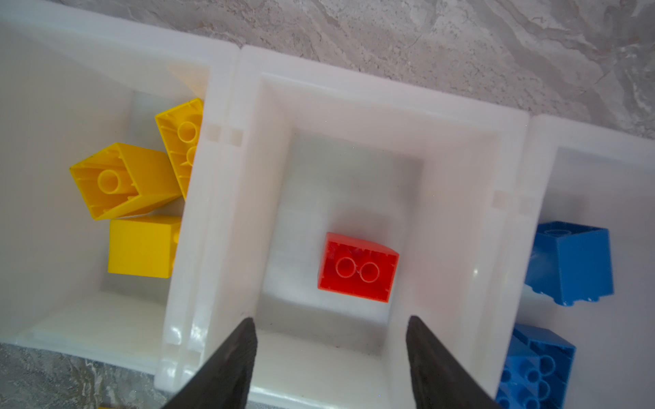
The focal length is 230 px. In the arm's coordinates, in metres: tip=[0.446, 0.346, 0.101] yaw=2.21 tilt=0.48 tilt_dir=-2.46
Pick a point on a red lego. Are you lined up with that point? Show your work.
Red lego: at (358, 266)
Where the gripper would land: (328, 287)
Error right in the image ≈ 0.019 m
Error up in the image ≈ 0.012 m
Image right, in the arm's axes = (cos(yaw), sin(yaw)) = (cos(2.21), sin(2.21)) = (-0.597, 0.803)
Image up, in the arm's axes = (-sin(yaw), cos(yaw)) = (-0.803, -0.597)
Move = error right × image right + error up × image up = 0.019 × (-0.597, 0.803) + 0.012 × (-0.803, -0.597) = (-0.021, 0.008) m
New position = tip + move = (0.446, 0.346) + (-0.021, 0.008) = (0.425, 0.354) m
Length of the move = √((-0.021)² + 0.008²) = 0.022 m
Lined up (within 0.02 m)? 0.022 ≥ 0.02, so no
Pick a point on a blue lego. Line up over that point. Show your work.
Blue lego: at (569, 267)
Where the gripper would land: (328, 287)
Error right in the image ≈ 0.144 m
Error up in the image ≈ 0.011 m
Image right, in the arm's axes = (cos(yaw), sin(yaw)) = (cos(2.21), sin(2.21)) = (-0.597, 0.803)
Image up, in the arm's axes = (-sin(yaw), cos(yaw)) = (-0.803, -0.597)
Move = error right × image right + error up × image up = 0.144 × (-0.597, 0.803) + 0.011 × (-0.803, -0.597) = (-0.095, 0.109) m
New position = tip + move = (0.446, 0.346) + (-0.095, 0.109) = (0.351, 0.455) m
Length of the move = √((-0.095)² + 0.109²) = 0.145 m
Lined up before the move (within 0.02 m)? 0.145 ≥ 0.02, so no
